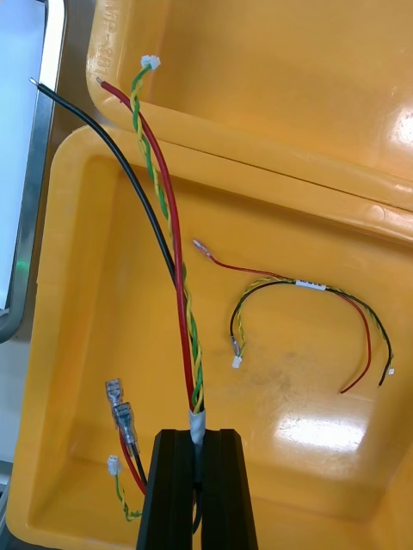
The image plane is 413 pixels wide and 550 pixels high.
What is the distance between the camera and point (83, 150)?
17.1cm

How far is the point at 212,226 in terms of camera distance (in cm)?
24.8

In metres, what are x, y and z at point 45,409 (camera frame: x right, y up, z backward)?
(-0.101, -0.089, -0.221)

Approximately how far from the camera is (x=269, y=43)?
0.214 m

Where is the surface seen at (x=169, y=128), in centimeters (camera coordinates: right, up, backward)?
(-1.5, 7.3, -16.9)

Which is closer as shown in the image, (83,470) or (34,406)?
(34,406)

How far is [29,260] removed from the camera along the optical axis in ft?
0.754

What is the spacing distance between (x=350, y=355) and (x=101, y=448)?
0.776ft

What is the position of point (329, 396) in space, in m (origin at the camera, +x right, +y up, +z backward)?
(0.112, -0.105, -0.291)

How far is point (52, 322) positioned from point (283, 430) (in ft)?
0.725

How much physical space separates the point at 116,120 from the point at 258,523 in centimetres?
35.0

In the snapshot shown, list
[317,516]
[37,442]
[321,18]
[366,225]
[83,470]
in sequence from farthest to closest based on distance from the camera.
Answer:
[317,516]
[83,470]
[37,442]
[321,18]
[366,225]

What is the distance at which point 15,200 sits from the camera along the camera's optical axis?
244 millimetres

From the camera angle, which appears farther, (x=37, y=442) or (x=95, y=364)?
(x=95, y=364)

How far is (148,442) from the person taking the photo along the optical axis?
30.7 centimetres

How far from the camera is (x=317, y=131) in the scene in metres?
0.229

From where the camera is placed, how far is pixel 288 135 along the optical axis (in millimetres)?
229

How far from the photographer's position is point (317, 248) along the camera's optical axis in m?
0.252

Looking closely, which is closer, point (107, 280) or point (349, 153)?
point (349, 153)

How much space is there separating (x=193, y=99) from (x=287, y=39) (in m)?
0.069

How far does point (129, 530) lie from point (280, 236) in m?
0.262

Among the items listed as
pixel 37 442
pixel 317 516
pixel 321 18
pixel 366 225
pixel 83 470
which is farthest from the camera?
pixel 317 516

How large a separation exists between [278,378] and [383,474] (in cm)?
15.1
